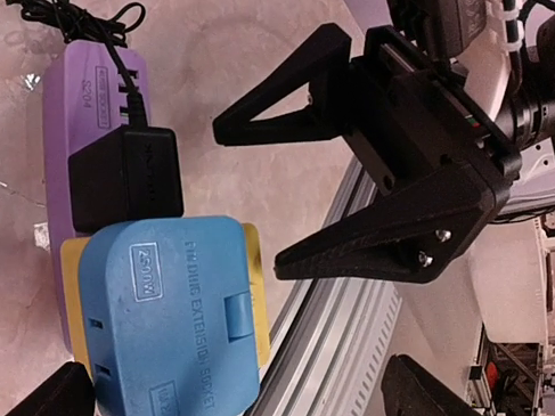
- Does the right side of the frame lie nearer to the purple power strip than the left side does?
= no
- Splitting the photo down the middle, which half would be safe to throw away if the purple power strip is needed, left or right?
= right
